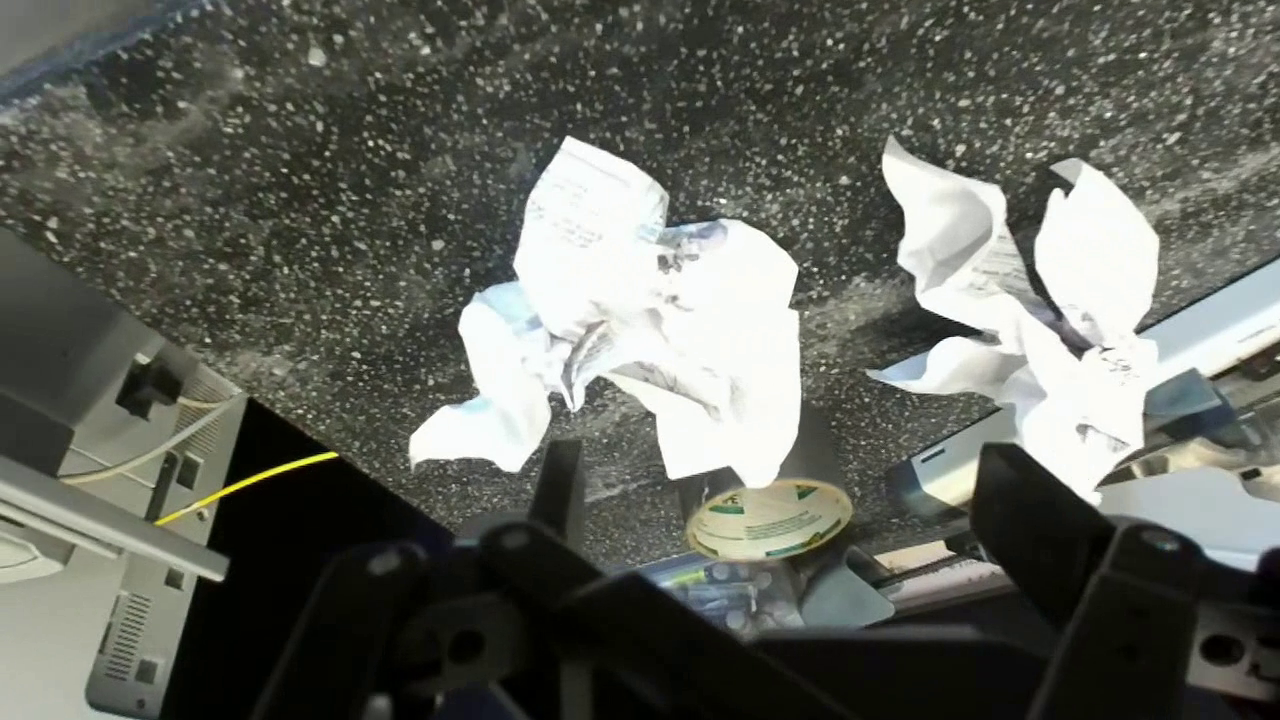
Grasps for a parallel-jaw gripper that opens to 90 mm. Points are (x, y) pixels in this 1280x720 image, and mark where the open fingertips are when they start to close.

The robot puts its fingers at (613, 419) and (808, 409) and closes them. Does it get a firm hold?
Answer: Yes

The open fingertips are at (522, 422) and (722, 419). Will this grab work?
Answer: No

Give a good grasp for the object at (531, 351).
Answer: [[624, 394], [817, 374]]

